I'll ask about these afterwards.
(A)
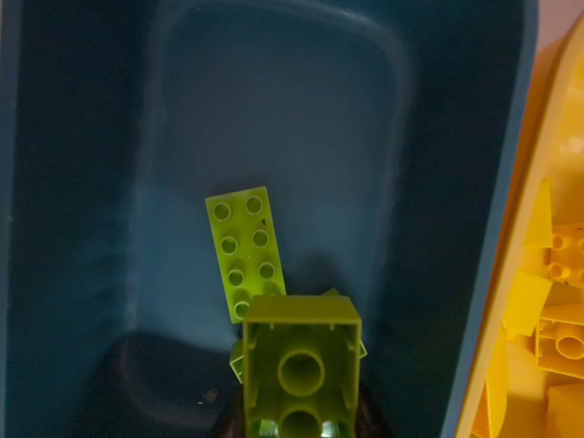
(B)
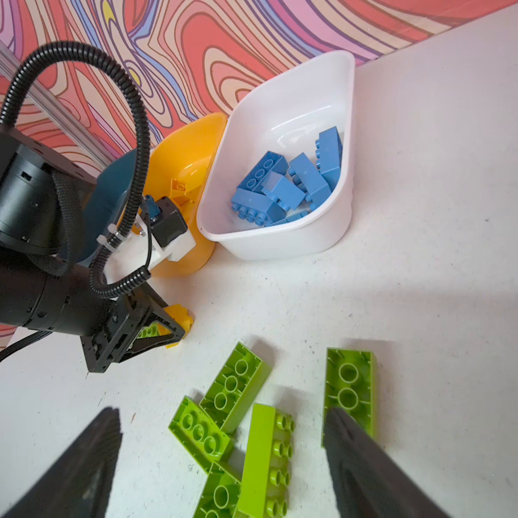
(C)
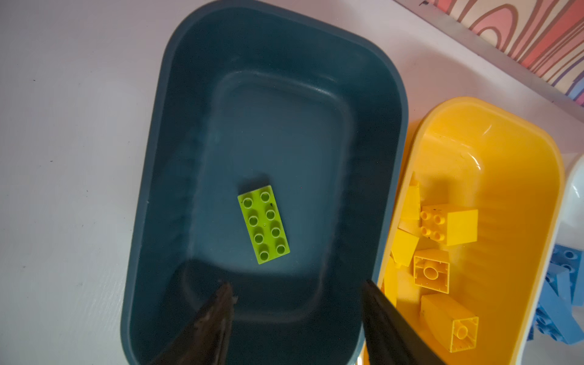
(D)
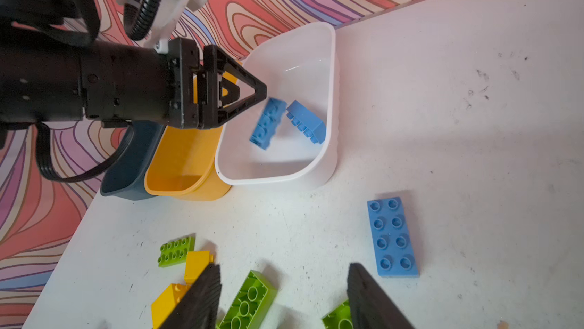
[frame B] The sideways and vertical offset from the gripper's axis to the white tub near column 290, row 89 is 10 centimetres right and 10 centimetres up.
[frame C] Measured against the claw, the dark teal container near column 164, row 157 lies left.
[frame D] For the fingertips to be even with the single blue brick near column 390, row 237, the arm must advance 9 centimetres.
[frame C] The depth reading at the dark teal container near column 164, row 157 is 13 centimetres.
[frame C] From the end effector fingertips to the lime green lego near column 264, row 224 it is 10 centimetres.
